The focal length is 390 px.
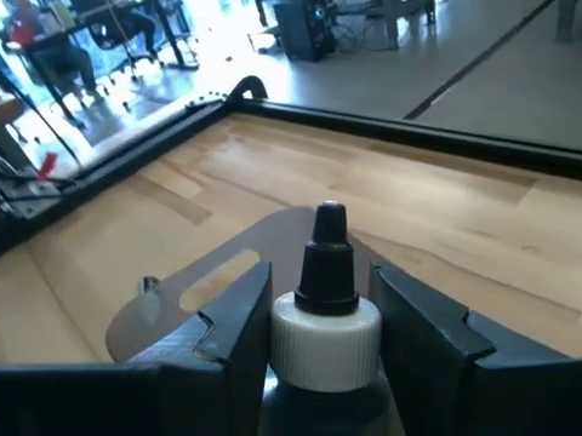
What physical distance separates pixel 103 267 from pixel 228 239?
0.441ft

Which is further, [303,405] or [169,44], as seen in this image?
[169,44]

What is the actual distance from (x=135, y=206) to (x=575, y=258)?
44.2 centimetres

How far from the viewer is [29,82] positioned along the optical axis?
3446mm

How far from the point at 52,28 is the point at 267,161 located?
3.910 m

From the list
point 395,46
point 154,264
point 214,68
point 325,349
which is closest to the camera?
point 325,349

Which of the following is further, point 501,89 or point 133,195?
point 501,89

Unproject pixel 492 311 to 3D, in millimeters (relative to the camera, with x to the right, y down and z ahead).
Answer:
(128, 60, 249)

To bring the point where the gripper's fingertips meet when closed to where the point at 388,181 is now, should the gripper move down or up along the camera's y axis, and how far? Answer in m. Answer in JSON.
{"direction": "up", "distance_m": 0.054}

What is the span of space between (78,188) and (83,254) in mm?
135

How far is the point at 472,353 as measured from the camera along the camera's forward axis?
6.1cm

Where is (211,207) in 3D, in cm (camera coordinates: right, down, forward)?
(-8.7, -1.1, 43.2)

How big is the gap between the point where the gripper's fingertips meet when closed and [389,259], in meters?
0.207

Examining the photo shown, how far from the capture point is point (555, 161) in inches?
12.79

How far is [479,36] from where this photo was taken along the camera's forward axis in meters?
2.874

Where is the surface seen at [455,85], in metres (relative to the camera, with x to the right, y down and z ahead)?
(0.985, -0.796, 2.348)

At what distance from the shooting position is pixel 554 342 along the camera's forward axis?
22.4 centimetres

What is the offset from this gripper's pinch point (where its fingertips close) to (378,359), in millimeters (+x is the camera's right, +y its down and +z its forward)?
(9, 15, -18)

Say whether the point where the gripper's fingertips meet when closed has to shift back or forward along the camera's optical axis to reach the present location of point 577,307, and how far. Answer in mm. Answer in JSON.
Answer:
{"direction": "forward", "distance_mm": 127}

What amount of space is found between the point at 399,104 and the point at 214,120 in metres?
2.014

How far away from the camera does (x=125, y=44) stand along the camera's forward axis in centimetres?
386.8

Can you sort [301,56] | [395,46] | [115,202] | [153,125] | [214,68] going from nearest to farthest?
[115,202], [153,125], [395,46], [301,56], [214,68]

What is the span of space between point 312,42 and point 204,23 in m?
1.566

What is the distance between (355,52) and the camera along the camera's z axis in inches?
133.58

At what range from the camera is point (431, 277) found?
0.282m

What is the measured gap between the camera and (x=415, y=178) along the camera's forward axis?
376 millimetres

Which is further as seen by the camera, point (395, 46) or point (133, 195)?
point (395, 46)
